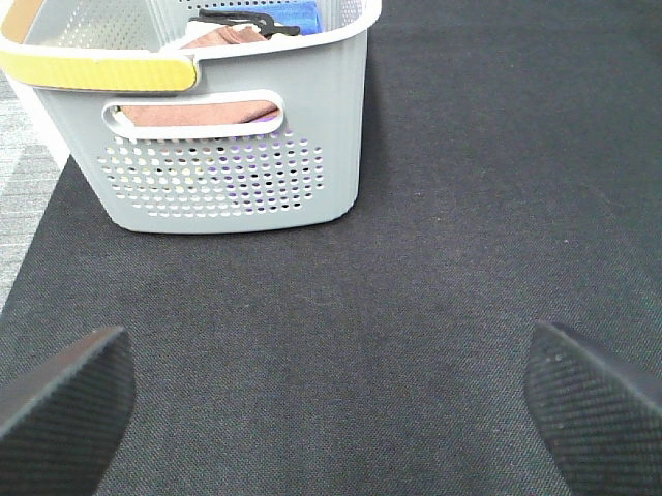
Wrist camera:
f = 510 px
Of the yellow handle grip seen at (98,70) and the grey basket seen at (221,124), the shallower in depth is the yellow handle grip.
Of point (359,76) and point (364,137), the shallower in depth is point (359,76).
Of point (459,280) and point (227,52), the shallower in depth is point (227,52).
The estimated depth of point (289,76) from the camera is 311 mm.
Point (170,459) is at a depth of 329 mm.
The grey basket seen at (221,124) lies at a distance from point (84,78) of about 87 mm.
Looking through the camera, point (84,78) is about 299 mm away.
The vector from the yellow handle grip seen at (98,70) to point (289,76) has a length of 109 mm.
